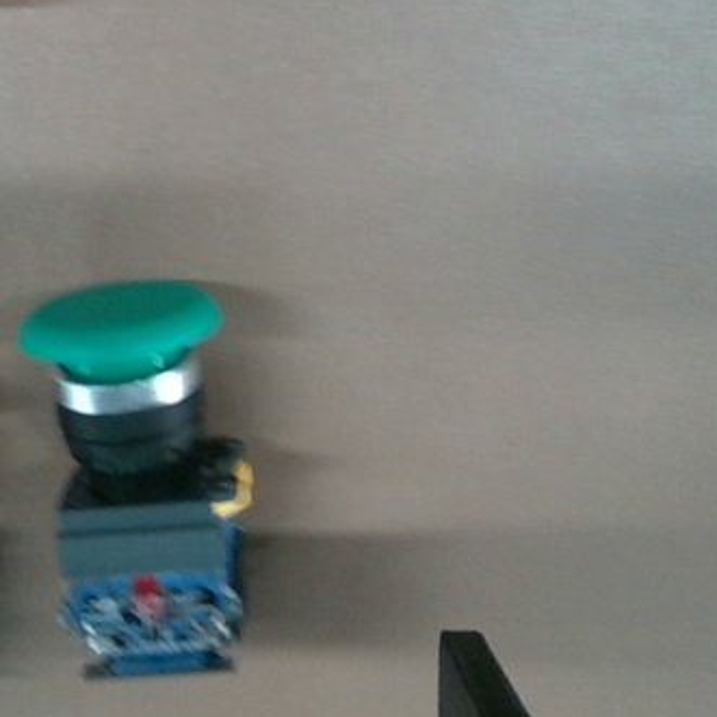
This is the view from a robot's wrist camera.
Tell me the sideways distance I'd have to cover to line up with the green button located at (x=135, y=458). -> 1.2 cm left
